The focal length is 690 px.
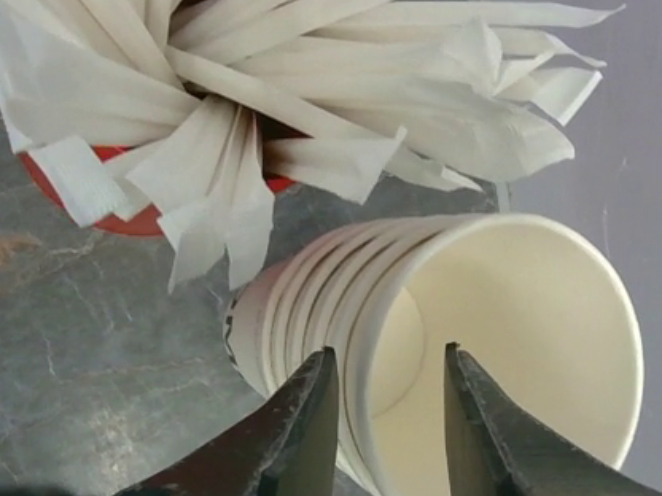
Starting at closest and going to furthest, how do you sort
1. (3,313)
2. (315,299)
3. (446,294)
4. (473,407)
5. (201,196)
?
(473,407), (201,196), (315,299), (446,294), (3,313)

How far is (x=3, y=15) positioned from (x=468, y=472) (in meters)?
0.10

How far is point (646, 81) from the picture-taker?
34.4 cm

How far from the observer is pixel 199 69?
0.23 meters

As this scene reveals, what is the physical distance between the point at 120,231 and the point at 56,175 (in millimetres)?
211

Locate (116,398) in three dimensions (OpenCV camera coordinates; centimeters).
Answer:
(-9.7, 6.9, 32.3)

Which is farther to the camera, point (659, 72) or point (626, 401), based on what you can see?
point (659, 72)

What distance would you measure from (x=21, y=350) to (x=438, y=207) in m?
0.22

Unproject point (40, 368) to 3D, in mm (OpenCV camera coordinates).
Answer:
(-126, 53, 312)

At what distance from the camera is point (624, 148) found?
362 millimetres

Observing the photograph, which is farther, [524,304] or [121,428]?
[121,428]

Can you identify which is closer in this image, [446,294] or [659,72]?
[446,294]

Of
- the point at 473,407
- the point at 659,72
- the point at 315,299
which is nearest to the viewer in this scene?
the point at 473,407

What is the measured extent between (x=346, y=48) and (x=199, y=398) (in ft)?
0.67

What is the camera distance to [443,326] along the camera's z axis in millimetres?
231

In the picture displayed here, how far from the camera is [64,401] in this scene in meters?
0.32

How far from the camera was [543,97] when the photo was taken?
148 millimetres

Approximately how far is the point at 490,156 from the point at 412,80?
0.02 metres

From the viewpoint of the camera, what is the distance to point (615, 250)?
0.38m

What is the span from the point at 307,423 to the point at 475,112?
2.93 inches

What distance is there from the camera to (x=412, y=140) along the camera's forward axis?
152 millimetres

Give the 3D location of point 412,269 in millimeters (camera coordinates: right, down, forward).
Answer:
(19, 5, 157)

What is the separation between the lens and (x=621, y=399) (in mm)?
177
